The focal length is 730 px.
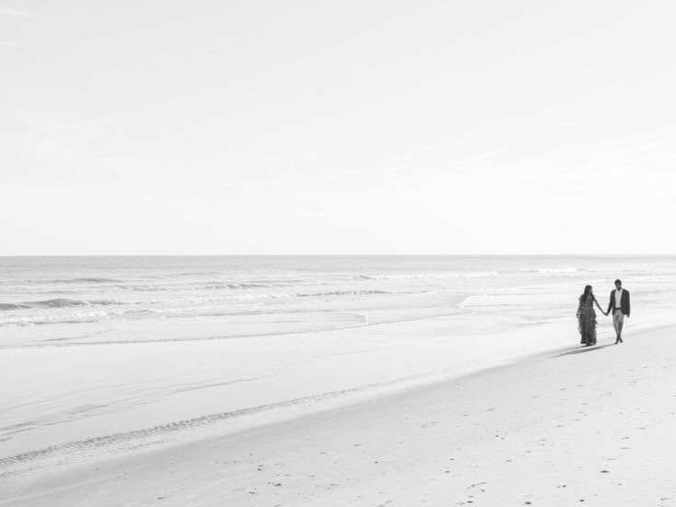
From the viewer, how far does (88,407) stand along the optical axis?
13.8 metres

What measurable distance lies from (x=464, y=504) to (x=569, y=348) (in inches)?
586

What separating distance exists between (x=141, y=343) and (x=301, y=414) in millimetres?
13002

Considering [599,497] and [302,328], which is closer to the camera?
[599,497]

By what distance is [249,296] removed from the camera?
5390 centimetres

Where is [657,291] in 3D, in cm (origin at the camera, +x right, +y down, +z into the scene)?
(2340, 284, 5336)

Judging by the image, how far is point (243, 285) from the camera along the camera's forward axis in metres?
70.0

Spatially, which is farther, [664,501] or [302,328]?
[302,328]

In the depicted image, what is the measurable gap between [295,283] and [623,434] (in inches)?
2589

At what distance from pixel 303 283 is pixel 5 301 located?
1249 inches

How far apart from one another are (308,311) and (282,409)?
25.8 metres

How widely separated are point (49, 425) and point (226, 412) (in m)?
3.06

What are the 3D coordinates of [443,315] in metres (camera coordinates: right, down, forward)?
(5.06, 3.01, 34.89)

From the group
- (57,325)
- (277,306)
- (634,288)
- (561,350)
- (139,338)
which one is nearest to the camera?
(561,350)

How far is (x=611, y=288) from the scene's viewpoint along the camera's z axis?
63298mm

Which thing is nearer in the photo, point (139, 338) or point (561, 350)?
point (561, 350)

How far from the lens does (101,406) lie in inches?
551

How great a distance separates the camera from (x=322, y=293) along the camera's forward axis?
187 feet

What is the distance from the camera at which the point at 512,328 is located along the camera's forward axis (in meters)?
28.2

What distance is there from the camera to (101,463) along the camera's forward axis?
986cm

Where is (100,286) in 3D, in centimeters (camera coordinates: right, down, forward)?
(-2359, 328, 7159)

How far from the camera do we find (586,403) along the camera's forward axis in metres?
11.6

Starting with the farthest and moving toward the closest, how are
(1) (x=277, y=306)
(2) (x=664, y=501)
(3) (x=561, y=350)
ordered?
(1) (x=277, y=306) > (3) (x=561, y=350) > (2) (x=664, y=501)
